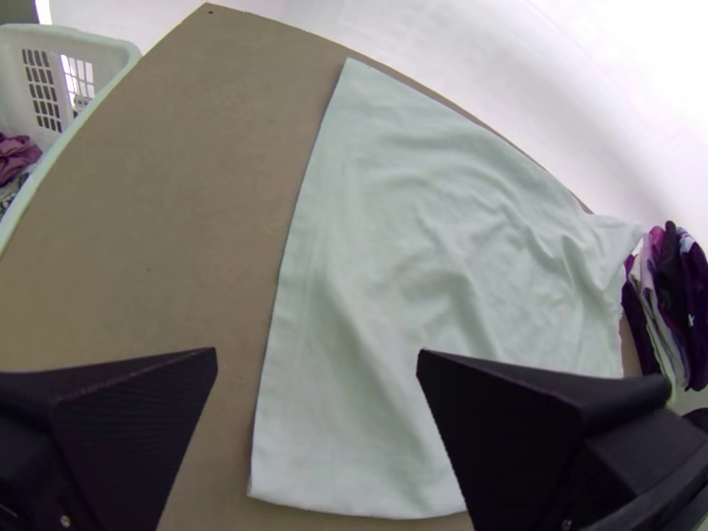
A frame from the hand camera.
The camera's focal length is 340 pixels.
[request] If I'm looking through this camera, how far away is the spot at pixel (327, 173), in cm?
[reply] ~32.3 cm
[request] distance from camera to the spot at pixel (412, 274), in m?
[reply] ~0.324 m
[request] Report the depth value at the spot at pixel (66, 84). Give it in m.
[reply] ~0.329 m
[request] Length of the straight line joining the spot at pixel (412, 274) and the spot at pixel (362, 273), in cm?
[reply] ~5.3 cm
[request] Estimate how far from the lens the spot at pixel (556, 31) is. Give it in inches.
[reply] ~13.5 in
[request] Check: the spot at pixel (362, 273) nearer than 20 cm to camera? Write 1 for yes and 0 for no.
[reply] 0
